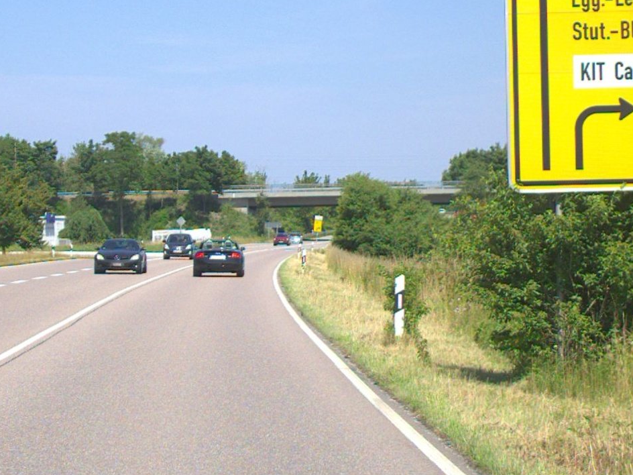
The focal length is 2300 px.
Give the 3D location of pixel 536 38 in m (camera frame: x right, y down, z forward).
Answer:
(2.18, -1.95, 22.92)

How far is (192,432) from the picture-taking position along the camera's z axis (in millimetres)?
17308

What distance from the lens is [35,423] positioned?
1790cm

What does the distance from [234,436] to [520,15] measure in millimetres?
7274

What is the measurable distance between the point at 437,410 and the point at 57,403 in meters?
3.29

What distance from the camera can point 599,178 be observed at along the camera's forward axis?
75.2 ft

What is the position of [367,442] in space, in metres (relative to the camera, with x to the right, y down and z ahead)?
(0.37, 1.48, 16.73)

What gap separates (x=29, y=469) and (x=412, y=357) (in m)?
11.9

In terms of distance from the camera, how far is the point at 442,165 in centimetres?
2335

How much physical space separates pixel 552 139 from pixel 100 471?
31.6ft

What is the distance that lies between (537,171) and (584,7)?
1.68 metres

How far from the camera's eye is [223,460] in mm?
15238

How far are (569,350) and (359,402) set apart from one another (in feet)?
9.56

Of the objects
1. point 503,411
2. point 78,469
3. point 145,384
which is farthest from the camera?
point 145,384

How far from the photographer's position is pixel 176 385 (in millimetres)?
22460

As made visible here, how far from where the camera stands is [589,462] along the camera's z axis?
14572mm

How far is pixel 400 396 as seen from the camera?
21.3 m

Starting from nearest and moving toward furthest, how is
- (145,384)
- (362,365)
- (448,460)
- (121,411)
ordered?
(448,460)
(121,411)
(145,384)
(362,365)

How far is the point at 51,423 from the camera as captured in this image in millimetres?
17887

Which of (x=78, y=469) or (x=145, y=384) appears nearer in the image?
(x=78, y=469)

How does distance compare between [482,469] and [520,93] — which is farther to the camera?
[520,93]

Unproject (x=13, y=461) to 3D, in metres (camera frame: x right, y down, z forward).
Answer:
(-1.98, 1.46, 14.95)

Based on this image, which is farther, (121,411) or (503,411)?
(121,411)
